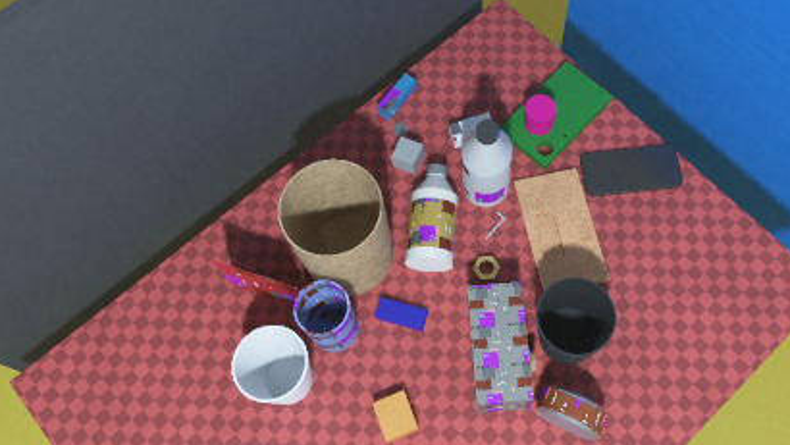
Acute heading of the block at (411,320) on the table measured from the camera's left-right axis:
18 degrees
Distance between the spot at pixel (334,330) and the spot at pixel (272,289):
12.5 cm
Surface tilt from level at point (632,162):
0 degrees
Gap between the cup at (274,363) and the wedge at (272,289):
5.1 cm
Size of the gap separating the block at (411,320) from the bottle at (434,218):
4.9 cm
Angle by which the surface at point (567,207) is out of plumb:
90 degrees
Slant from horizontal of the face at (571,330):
0 degrees
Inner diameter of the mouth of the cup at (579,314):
9.3 cm
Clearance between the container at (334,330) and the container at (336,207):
0.9 cm
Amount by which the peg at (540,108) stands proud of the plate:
4.4 cm
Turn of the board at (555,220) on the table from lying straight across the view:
79 degrees
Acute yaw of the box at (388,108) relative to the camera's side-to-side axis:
52 degrees
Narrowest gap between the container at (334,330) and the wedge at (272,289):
2.3 cm
